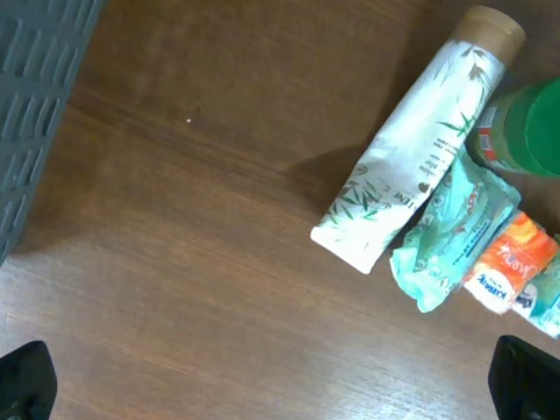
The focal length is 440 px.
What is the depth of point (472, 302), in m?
0.386
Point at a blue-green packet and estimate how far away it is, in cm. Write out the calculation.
Location: (475, 200)
Edges: (403, 290), (493, 174)
Size in pixels = √((493 - 403)² + (290 - 174)²) = 147 px
Physical size ≈ 11.7 cm
Depth = focal length × physical size / size in pixels = 440 × 11.7 / 147 = 35.0 cm
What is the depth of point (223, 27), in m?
0.344
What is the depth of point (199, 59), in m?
0.347
